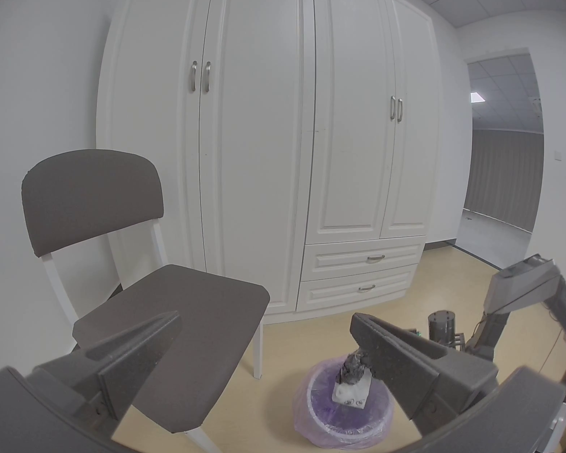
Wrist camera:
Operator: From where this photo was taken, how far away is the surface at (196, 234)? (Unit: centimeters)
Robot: Approx. 64.6 cm
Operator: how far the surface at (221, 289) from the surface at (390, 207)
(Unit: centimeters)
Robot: Approx. 81.0 cm
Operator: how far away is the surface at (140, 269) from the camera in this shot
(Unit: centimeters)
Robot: Approx. 61.6 cm
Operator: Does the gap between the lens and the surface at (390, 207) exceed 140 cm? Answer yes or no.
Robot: No
